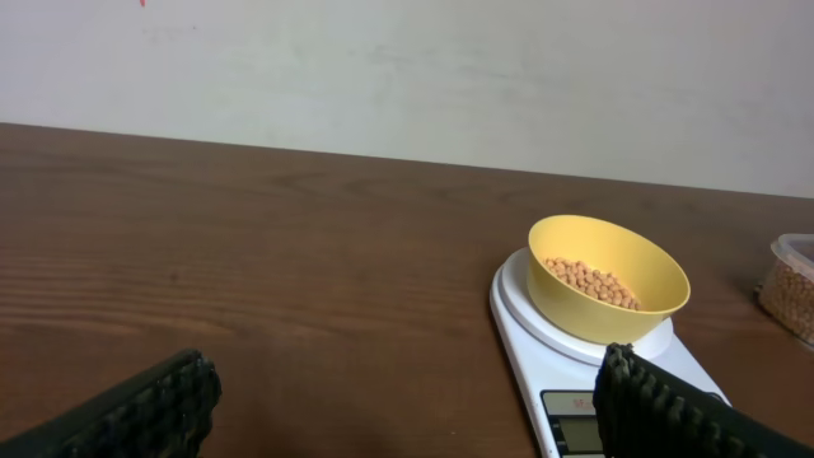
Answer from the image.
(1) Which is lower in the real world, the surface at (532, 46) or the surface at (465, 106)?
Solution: the surface at (465, 106)
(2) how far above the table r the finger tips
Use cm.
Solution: about 16.1 centimetres
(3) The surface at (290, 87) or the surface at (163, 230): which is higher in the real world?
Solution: the surface at (290, 87)
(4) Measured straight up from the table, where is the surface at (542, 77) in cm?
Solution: about 14.1 centimetres
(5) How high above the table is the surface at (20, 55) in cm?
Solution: about 8.4 centimetres
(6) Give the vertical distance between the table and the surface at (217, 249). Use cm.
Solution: about 0.0 centimetres
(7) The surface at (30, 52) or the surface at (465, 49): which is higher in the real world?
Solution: the surface at (465, 49)
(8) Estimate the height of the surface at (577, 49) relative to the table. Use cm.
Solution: about 18.5 centimetres
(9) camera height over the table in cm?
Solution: about 24.0 centimetres
